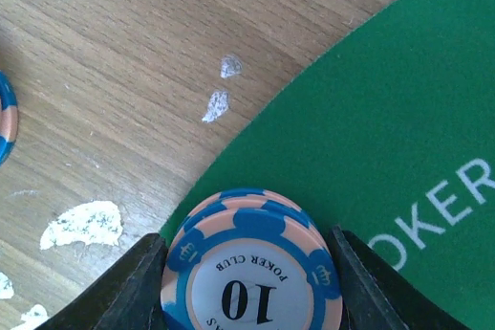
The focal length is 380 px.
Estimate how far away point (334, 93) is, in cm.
9.3
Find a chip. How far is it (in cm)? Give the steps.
Location: (250, 283)
Opposite edges: (163, 279), (337, 280)
Size in the image = sqrt((337 - 163)^2 + (280 - 279)^2) = 174 px
Real size: about 3.8 cm
Distance from the camera = focal length * real size / size in the image = 380 * 3.8 / 174 = 8.3 cm
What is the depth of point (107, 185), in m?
0.105
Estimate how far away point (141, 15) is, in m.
0.099
